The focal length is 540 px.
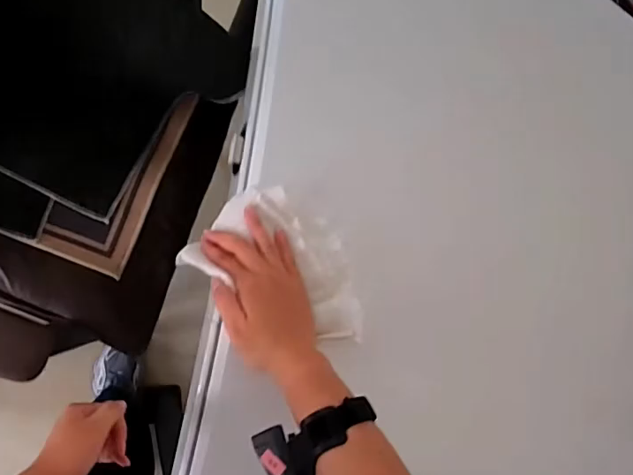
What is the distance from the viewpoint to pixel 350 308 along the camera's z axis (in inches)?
20.84

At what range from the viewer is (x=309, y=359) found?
0.47m

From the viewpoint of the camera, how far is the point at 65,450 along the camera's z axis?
387 millimetres

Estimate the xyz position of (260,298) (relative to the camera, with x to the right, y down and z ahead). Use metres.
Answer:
(-0.051, 0.055, 0.483)

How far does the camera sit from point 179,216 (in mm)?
810

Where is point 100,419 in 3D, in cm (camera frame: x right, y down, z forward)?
(-18.7, 16.1, 43.0)

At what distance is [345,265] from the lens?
540 millimetres

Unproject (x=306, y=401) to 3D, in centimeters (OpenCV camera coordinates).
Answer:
(-0.6, 13.9, 45.2)

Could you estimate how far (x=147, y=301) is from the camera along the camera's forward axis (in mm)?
791

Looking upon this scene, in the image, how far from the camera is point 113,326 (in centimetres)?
74.9

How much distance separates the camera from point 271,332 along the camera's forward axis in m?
0.47

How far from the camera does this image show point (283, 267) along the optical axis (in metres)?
0.52
